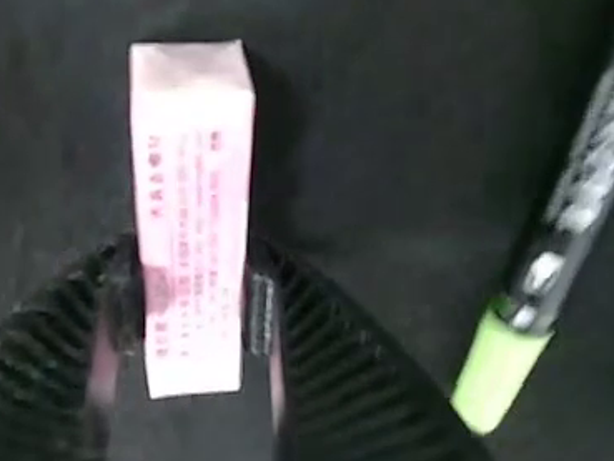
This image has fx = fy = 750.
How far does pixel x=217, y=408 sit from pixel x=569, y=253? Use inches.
3.2 inches

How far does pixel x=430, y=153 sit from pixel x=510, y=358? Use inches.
1.8 inches

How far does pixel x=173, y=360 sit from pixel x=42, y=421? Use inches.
1.7 inches

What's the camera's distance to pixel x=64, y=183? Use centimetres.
12.3 centimetres

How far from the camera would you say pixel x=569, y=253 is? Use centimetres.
12.6 centimetres

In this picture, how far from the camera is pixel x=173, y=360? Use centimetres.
13.3 centimetres

